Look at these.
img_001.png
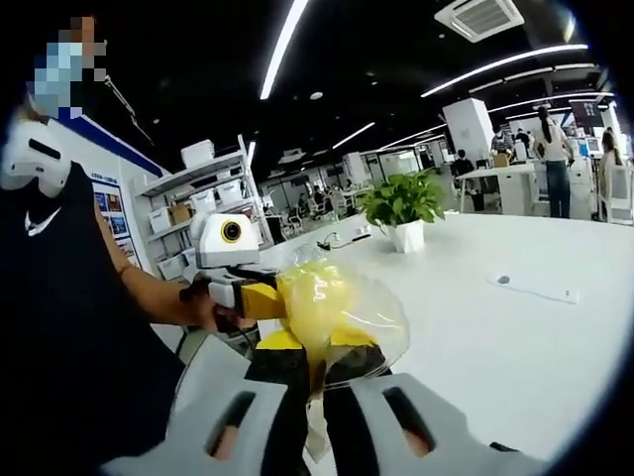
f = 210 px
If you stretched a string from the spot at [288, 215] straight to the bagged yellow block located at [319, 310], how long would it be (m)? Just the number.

5.71

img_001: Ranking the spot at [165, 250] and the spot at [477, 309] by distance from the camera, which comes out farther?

spot at [165, 250]

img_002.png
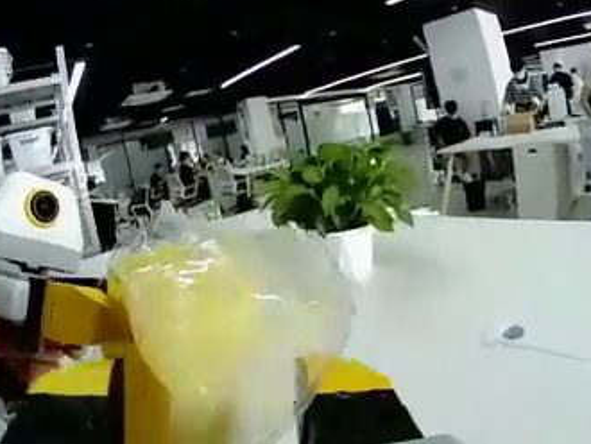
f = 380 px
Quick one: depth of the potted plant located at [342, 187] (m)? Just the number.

0.81

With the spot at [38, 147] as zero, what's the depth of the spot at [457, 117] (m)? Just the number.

2.84

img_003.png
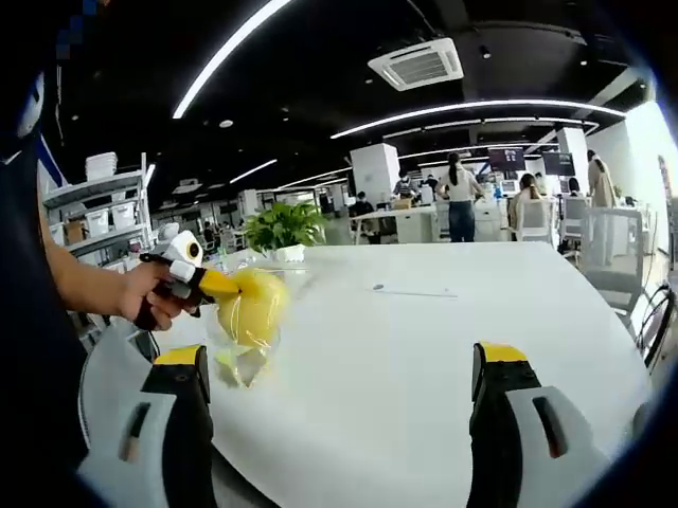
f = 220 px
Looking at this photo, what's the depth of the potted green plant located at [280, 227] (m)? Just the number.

0.86

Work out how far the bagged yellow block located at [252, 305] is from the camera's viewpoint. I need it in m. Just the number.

0.21

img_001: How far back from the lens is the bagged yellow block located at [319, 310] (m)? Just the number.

0.11

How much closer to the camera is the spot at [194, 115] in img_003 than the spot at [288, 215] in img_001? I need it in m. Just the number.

3.38

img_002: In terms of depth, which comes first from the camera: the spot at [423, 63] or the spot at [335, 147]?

spot at [335, 147]

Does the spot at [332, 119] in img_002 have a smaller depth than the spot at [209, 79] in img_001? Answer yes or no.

no

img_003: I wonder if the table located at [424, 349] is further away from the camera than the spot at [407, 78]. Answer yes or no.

no

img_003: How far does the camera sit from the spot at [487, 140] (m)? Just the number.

4.45

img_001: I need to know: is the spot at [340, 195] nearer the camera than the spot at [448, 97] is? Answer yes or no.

no

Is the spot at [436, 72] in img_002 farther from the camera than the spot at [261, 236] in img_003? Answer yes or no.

yes

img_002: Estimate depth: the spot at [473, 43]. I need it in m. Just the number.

4.32

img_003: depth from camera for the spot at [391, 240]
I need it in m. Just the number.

4.74

